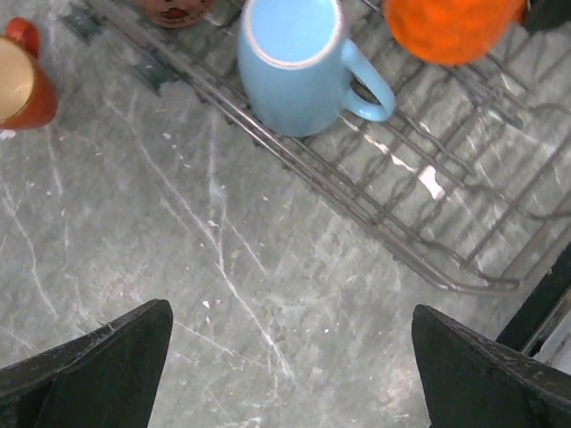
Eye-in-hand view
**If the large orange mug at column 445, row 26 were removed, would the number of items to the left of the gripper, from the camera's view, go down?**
no

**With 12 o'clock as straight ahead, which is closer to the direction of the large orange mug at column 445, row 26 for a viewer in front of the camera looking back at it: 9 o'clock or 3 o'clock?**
9 o'clock

